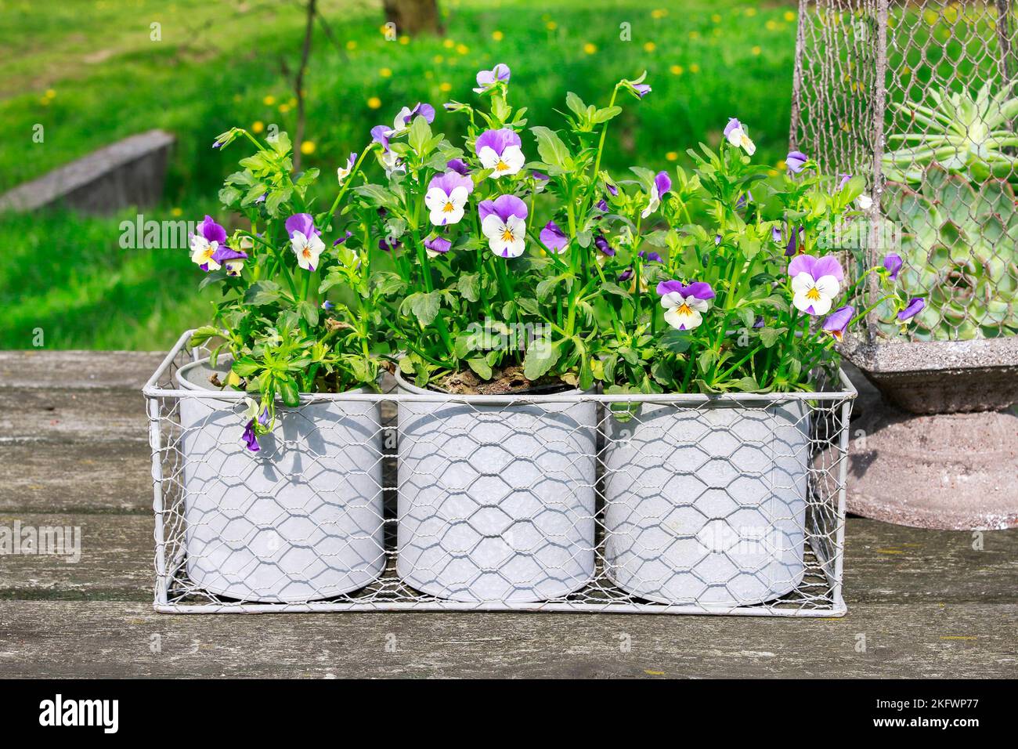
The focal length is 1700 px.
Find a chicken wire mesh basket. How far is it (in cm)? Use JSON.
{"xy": [499, 499], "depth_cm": 91.6}
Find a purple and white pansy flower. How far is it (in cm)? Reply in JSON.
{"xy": [504, 226], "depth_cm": 89.4}
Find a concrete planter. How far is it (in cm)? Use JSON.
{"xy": [280, 497], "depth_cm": 92.1}
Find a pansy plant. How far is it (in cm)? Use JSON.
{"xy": [499, 240], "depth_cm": 89.4}
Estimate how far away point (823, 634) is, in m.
0.900
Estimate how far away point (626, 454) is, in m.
0.931
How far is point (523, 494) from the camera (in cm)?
91.7
